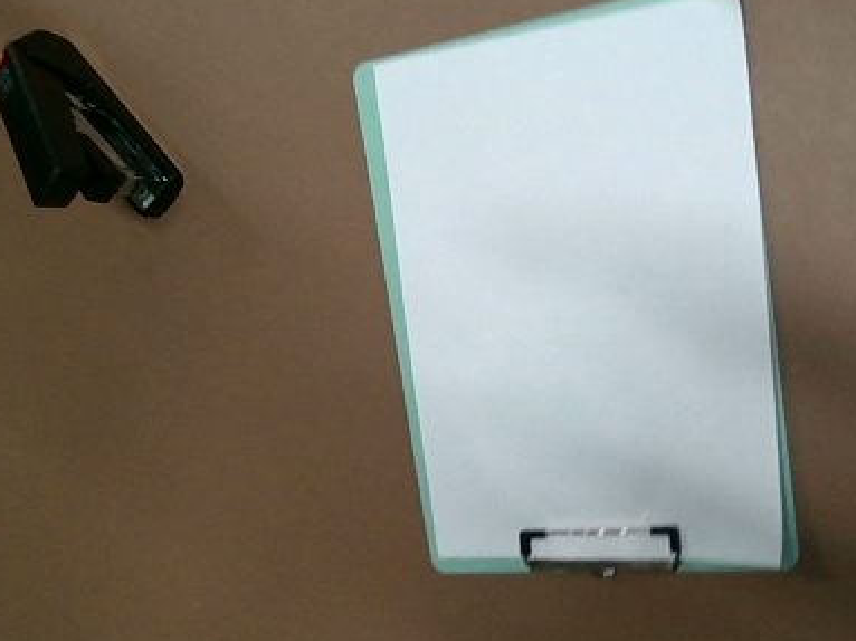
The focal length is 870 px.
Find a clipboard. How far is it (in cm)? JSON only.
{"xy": [562, 166], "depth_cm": 47.1}
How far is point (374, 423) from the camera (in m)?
0.539
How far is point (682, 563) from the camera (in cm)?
48.4
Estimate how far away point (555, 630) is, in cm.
52.0
